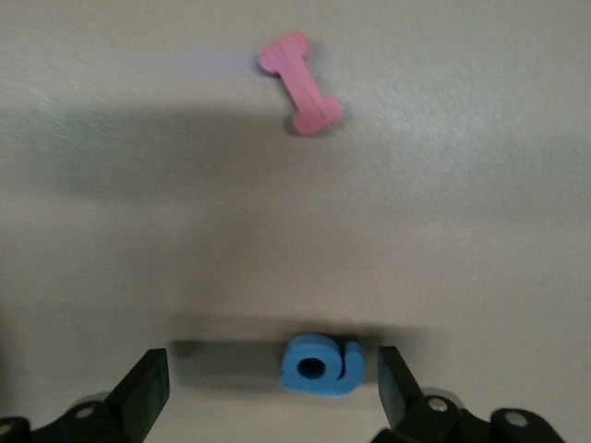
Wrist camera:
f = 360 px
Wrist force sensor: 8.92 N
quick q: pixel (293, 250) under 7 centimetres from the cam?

no

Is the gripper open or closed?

The gripper is open.

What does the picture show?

Two black gripper fingers sit at the bottom edge over a pale surface, with a rounded blue piece between them and a pink bone-like piece farther away.

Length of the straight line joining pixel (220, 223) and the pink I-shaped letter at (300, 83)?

about 5.8 centimetres

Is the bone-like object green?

No, the bone-like object is pink.

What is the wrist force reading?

The wrist force reading is 8.92 N.

